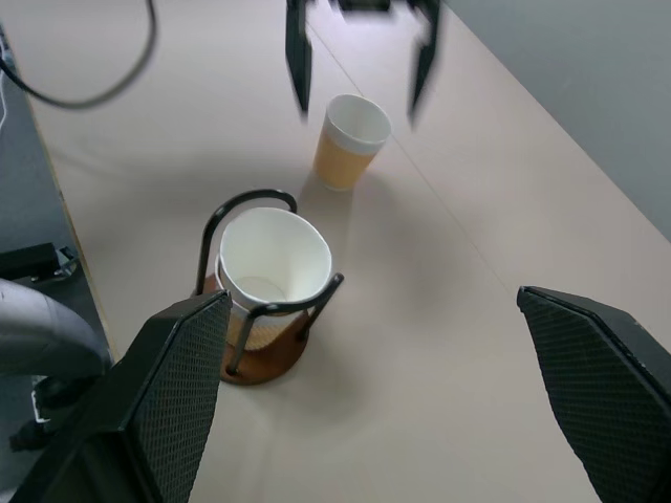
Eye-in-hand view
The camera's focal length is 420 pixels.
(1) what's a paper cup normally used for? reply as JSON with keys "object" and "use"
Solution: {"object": "paper cup", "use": "holding drinks"}
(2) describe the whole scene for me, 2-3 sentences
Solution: Two cups with white upper parts and yellow-orange lower parts stand on a pale table, the nearer one inside a holder with a brown base and curved black rails. Dark gripper parts come in from the lower left, the right and the top edge. A dark cable loops across the upper left, with a grey floor past the table edge on the left.
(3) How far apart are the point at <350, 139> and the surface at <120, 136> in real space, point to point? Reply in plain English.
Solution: Straight-line distance, the point at <350, 139> to the surface at <120, 136>: 230 mm.
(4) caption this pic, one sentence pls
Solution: A wrist or gripper camera looks down at a pale tabletop with two white and yellow-orange cups, one of them sitting in a brown holder with black rails.
